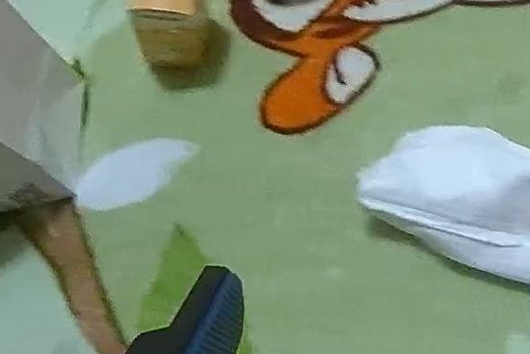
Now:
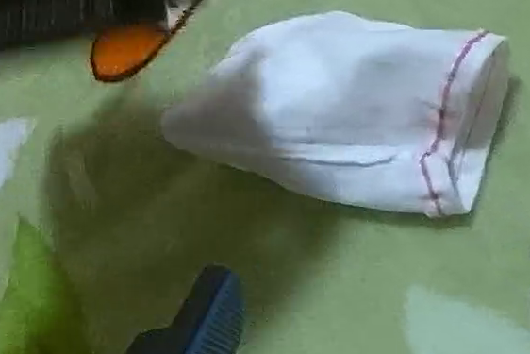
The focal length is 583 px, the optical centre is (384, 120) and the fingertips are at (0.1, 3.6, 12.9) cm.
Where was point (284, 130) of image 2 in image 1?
[449, 212]
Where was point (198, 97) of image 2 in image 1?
[385, 174]
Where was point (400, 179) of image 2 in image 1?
[522, 260]
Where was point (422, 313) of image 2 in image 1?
[518, 352]
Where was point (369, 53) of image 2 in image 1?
[522, 173]
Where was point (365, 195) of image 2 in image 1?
[495, 266]
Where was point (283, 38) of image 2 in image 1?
[451, 142]
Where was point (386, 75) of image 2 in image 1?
[528, 189]
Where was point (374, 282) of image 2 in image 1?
[489, 327]
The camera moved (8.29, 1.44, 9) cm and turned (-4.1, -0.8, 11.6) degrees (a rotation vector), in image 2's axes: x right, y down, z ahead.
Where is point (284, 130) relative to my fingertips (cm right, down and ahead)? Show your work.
In image 1: (449, 212)
Lens distortion: small
With the camera's turn undone = (449, 212) rotated by (4.1, 0.8, -11.6) degrees = (470, 154)
Parallax in x = 470 - 284 = 186 px
Pixels from centre = 470 - 384 = 86 px
Depth = (focal length · move right - pixels from centre · move ahead) / parallax = (583 · 8.29 - 86 · 9) / 186 = (4833.07 - 774) / 186 = 4059.07 / 186 = 21.8 cm
Right of the camera = (x - centre x) · depth / focal length = (284 - 384) · 21.8 / 583 = -3.7 cm
Down from the camera = (y - centre y) · depth / focal length = (130 - 120) · 21.8 / 583 = 0.4 cm
Offset = (right, down, depth) - fingertips = (-3.7, 0.4, 21.8) - (0.1, 3.6, 12.9) = (-3.8, -3.2, 8.9) cm
Between the fingers? no
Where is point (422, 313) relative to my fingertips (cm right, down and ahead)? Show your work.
In image 1: (518, 352)
Lens distortion: too large to triangulate
Estimated depth ≈ 20.5 cm
Right of the camera ≈ 1.4 cm
Down from the camera ≈ 7.1 cm
Offset = (right, down, depth) - fingertips = (1.4, 7.1, 20.5) - (0.1, 3.6, 12.9) = (1.3, 3.5, 7.6) cm
Between the fingers? no
